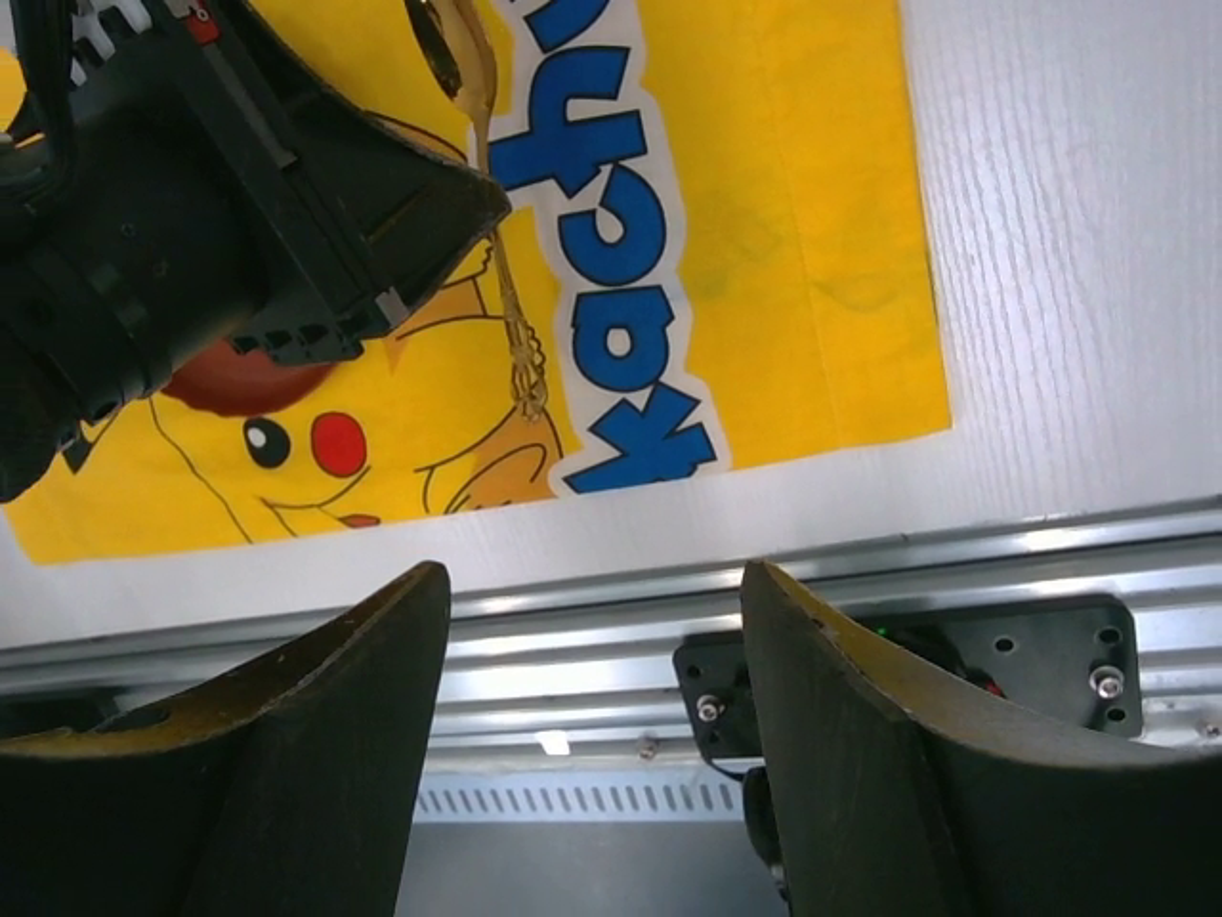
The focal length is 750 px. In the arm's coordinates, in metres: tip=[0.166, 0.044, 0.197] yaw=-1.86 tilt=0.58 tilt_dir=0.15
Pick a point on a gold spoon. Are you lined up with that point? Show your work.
Gold spoon: at (464, 39)
Where the gripper would land: (714, 365)
Offset right in the picture ≈ -0.103 m
Offset up in the picture ≈ 0.125 m
Picture right, in the arm's axes = (cos(yaw), sin(yaw)) = (cos(-1.86), sin(-1.86)) = (-0.285, -0.958)
Picture up, in the arm's axes = (-sin(yaw), cos(yaw)) = (0.958, -0.285)
Move = offset right · picture right + offset up · picture up = -0.103 · (-0.285, -0.958) + 0.125 · (0.958, -0.285) = (0.149, 0.063) m
New position = tip + move = (0.166, 0.044) + (0.149, 0.063) = (0.315, 0.107) m
Length of the move = √(0.149² + 0.063²) = 0.162 m
Lined up (within 0.02 m)? 0.162 ≥ 0.02, so no
